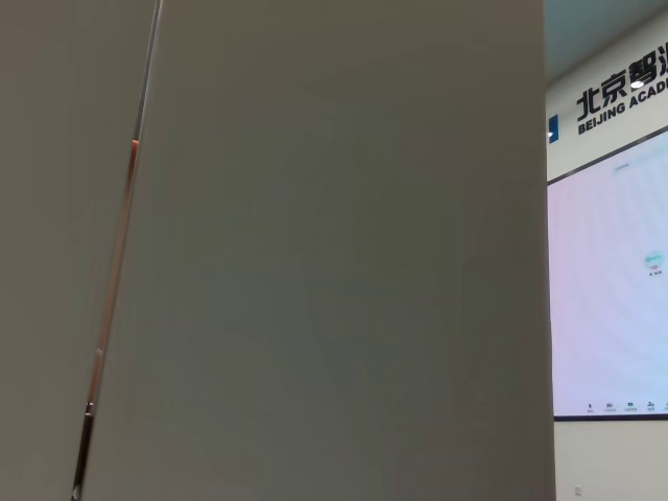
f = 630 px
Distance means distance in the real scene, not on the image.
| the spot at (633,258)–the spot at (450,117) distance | 490 centimetres |
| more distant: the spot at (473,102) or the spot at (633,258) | The spot at (633,258) |
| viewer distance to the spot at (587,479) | 500 centimetres |
